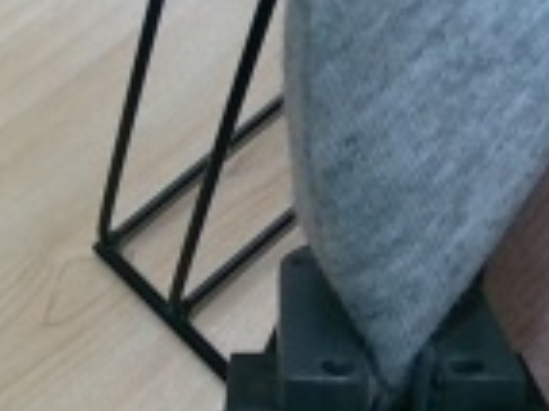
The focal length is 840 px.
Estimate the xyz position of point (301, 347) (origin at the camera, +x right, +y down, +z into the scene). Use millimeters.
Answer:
(3, 15, 86)

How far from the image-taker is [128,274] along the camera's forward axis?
22.9 cm

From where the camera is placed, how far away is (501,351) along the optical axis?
0.275 feet

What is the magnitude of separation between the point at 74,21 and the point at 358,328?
0.220 meters

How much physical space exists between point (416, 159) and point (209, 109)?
0.180 metres

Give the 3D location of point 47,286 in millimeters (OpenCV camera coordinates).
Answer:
(-63, 23, 232)

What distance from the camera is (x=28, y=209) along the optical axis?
0.804 ft

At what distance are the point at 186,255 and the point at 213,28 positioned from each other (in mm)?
95

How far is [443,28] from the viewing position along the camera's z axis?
0.274 feet

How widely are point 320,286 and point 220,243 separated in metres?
0.138

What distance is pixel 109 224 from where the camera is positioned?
0.780ft

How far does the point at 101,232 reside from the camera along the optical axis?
0.770 feet

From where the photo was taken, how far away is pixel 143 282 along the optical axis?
0.228m

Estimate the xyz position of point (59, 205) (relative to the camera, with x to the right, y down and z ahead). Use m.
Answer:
(-0.063, 0.000, 0.246)

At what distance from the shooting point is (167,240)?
9.33 inches

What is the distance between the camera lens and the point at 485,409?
7.9cm
